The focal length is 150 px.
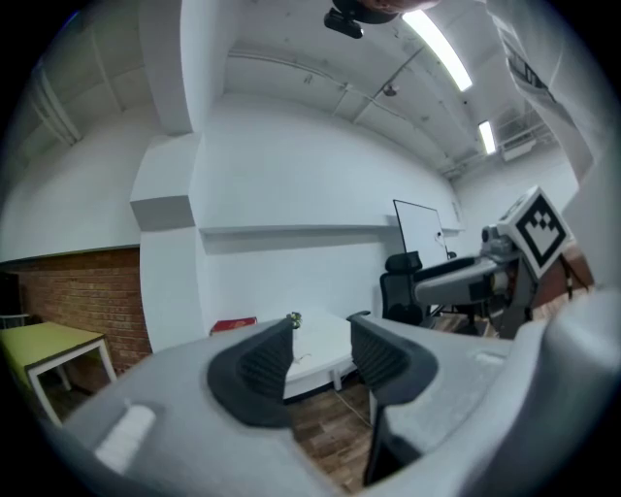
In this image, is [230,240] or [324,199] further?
[324,199]

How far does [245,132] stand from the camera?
3.215 feet

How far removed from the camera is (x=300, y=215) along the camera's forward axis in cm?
102.9

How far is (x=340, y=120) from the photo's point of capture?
149.7cm

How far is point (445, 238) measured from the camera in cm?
222.6

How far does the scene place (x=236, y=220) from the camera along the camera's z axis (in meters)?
0.846

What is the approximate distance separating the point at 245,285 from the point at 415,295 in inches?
39.88

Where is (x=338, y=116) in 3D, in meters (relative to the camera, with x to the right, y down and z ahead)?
(0.299, -1.680, 1.504)

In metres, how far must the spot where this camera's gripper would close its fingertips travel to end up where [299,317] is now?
0.754

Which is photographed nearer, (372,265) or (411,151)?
(372,265)

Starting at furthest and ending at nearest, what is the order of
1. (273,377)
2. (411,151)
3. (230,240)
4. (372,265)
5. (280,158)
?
(411,151)
(372,265)
(280,158)
(230,240)
(273,377)

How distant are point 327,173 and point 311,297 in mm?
1068

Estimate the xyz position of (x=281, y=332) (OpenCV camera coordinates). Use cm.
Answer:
(-2.0, 5.1, 7.8)

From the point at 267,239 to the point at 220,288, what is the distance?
0.477 m

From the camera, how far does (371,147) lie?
1.616m

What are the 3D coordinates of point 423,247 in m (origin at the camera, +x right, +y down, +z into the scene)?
(1.169, 0.000, 1.364)

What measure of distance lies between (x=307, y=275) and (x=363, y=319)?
105.0cm

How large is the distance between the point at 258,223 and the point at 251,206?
13.2 centimetres

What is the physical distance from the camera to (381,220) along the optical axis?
1.359 meters

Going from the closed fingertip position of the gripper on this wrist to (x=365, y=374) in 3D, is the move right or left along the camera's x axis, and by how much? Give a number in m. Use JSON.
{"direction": "right", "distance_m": 0.022}

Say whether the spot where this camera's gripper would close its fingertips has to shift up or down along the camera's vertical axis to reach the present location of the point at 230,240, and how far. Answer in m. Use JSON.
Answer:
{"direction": "up", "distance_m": 0.101}

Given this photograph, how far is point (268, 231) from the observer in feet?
3.460

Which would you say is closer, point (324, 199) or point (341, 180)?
point (324, 199)

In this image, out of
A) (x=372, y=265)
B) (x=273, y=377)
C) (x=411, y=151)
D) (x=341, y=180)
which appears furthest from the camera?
(x=411, y=151)

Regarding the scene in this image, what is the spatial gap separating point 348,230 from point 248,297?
40.04 inches

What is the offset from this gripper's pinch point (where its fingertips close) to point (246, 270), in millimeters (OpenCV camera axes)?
(-480, 109, 845)

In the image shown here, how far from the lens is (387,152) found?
175.9 centimetres
